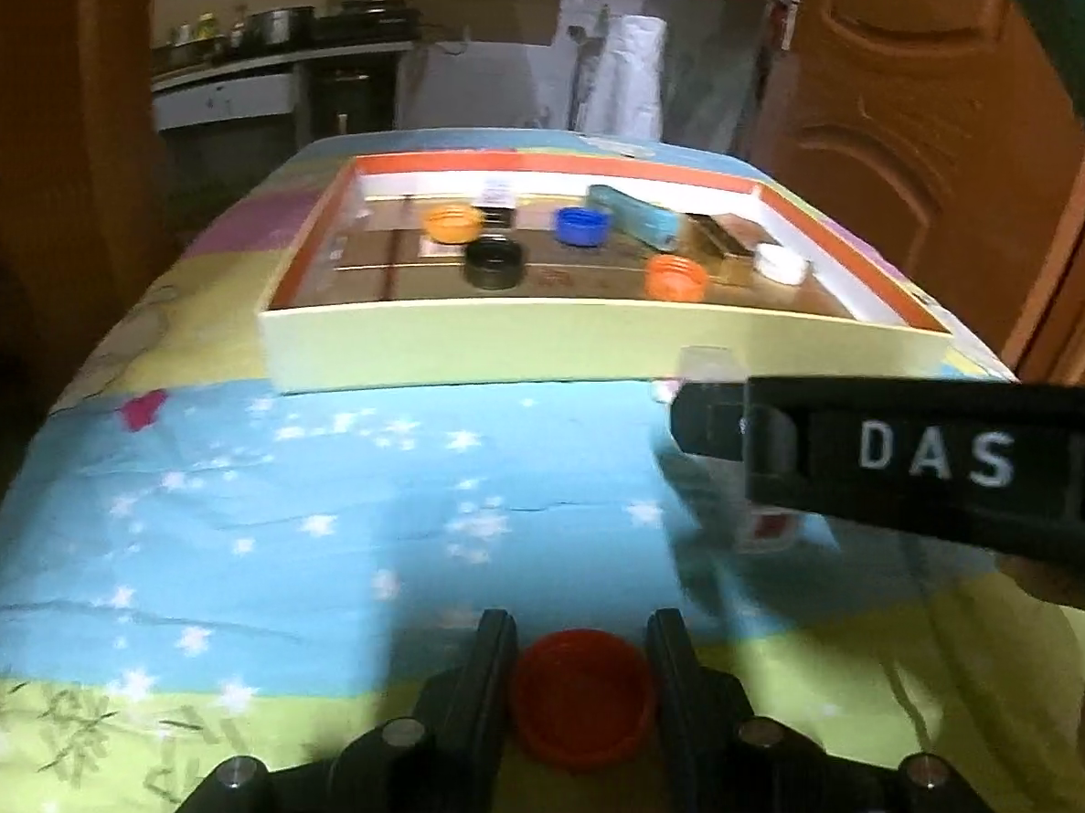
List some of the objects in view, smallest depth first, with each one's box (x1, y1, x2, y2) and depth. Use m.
- black bottle cap: [463, 237, 526, 290], 0.233 m
- orange bottle cap: [645, 254, 710, 302], 0.254 m
- orange bottle cap: [421, 205, 484, 245], 0.259 m
- blue bottle cap: [556, 206, 612, 248], 0.273 m
- white bottle cap: [754, 243, 809, 286], 0.292 m
- white plastic bag: [576, 16, 666, 141], 1.263 m

